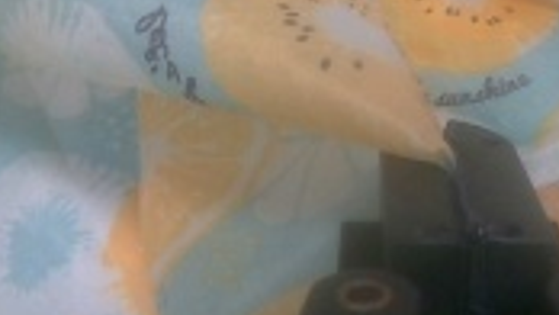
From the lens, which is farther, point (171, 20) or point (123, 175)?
point (123, 175)

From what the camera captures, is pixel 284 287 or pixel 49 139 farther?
pixel 49 139

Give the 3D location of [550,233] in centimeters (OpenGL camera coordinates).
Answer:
(3.2, -0.9, -7.8)

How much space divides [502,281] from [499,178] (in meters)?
0.02

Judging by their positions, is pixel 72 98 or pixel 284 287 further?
pixel 72 98

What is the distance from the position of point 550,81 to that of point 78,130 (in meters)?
0.10

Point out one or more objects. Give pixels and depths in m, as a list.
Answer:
- bag (342, 62): 0.103 m

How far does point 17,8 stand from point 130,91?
3.3cm

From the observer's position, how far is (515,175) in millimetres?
91

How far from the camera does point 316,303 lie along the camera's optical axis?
71 mm

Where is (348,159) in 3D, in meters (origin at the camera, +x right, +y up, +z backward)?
(0.011, 0.000, -0.110)

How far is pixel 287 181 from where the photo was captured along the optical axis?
11.5 cm

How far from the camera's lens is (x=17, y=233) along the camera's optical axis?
0.15 m

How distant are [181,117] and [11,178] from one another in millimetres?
53

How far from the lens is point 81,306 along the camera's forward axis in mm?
132

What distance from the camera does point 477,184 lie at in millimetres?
88

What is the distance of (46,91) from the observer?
16.7 centimetres

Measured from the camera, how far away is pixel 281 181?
0.381 feet
